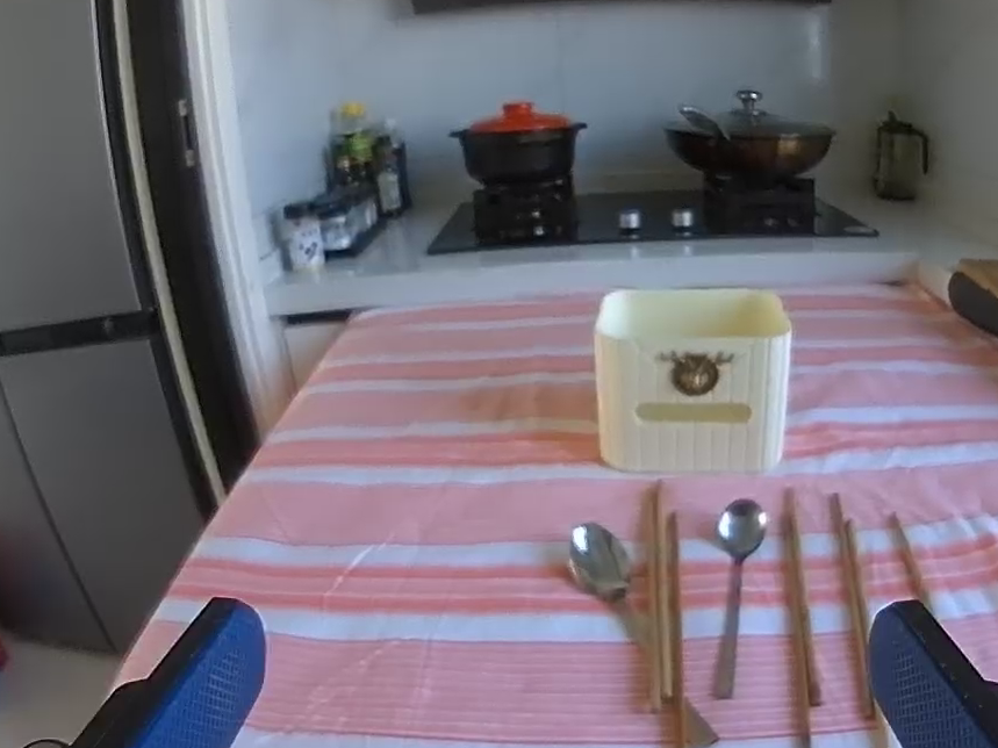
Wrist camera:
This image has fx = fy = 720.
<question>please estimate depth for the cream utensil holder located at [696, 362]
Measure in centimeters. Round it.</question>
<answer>Maybe 56 centimeters.</answer>
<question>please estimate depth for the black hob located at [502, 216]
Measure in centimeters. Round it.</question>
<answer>Maybe 123 centimeters.</answer>
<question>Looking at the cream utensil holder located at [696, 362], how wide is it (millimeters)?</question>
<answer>156 millimeters or so.</answer>
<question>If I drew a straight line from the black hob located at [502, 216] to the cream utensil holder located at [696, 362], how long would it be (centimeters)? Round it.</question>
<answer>Looks like 76 centimeters.</answer>
